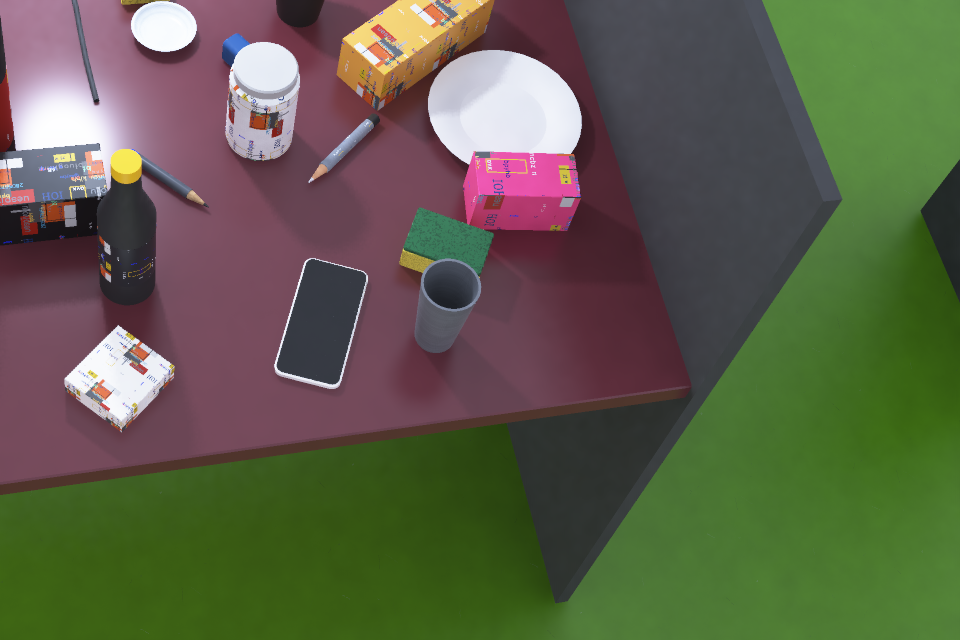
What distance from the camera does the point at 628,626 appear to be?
241.6cm

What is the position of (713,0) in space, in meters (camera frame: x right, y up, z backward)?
(0.242, 0.331, -1.639)

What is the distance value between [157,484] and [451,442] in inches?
18.21

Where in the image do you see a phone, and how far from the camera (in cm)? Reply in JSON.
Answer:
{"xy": [321, 324], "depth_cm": 175.2}

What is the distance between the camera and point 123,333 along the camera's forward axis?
167.9cm

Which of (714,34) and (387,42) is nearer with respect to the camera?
(714,34)

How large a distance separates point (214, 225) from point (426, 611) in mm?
818

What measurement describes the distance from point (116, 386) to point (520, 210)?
1.657 feet

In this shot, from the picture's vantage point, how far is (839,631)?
8.127 ft

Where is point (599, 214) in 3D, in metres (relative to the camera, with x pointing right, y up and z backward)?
(0.144, 0.127, -1.906)

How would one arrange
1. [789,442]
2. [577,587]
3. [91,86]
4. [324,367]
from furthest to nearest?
1. [789,442]
2. [577,587]
3. [91,86]
4. [324,367]

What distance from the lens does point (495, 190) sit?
1806mm

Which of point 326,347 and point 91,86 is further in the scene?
point 91,86

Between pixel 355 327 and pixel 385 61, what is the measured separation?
0.334 m

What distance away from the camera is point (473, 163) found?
1830mm

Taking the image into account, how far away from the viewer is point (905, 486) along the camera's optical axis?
8.626 feet

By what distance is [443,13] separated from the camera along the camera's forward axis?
1.923 metres

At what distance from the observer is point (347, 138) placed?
1877 mm
